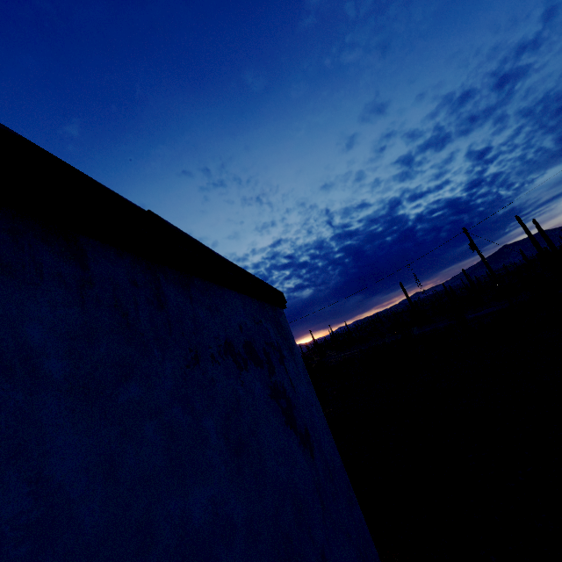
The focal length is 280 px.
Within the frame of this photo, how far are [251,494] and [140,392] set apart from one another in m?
0.92

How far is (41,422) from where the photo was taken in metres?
0.76

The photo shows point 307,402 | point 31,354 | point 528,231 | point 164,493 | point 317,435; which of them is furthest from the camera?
point 528,231

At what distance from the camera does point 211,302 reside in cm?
208

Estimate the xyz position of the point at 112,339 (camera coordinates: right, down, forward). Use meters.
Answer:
(-0.66, 0.23, 1.10)

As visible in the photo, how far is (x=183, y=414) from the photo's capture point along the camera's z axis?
4.25 ft

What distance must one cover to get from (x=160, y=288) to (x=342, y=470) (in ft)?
11.5

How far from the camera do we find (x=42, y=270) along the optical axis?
95 centimetres

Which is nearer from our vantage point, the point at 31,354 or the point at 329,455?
the point at 31,354

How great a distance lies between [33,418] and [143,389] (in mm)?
409

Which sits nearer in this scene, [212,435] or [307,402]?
[212,435]

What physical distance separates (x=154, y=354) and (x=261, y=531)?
1.11 meters

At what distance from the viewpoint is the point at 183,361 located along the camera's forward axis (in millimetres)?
1471

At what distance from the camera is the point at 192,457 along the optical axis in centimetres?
124

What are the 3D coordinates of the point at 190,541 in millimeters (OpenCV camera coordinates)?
(-336, 971, 1048)

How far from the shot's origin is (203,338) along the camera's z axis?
1.75 metres

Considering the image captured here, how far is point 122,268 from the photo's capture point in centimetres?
133

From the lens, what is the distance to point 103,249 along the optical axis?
1260 millimetres

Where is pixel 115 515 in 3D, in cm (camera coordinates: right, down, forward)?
(-49, 70, 84)

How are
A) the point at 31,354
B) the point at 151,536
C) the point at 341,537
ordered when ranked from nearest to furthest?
1. the point at 31,354
2. the point at 151,536
3. the point at 341,537

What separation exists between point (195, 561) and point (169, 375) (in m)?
0.69

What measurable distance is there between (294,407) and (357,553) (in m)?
1.57

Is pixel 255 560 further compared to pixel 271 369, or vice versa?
pixel 271 369
